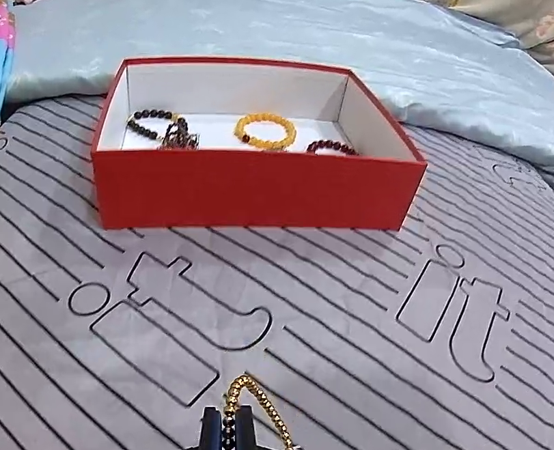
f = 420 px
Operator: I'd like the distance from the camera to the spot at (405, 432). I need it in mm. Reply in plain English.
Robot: Relative to the camera, the spot at (405, 432) sits at a depth of 203mm.
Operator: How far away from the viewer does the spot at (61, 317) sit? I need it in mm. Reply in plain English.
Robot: Seen from the camera, the spot at (61, 317) lies at a depth of 218mm.
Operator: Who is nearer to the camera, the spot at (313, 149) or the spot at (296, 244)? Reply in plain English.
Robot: Of the spot at (313, 149) and the spot at (296, 244), the camera is closer to the spot at (296, 244).
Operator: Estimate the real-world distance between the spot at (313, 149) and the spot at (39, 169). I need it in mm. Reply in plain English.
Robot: The real-world distance between the spot at (313, 149) and the spot at (39, 169) is approximately 244mm.
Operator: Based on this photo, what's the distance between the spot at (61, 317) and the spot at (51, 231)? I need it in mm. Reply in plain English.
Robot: Between the spot at (61, 317) and the spot at (51, 231), the distance is 79mm.
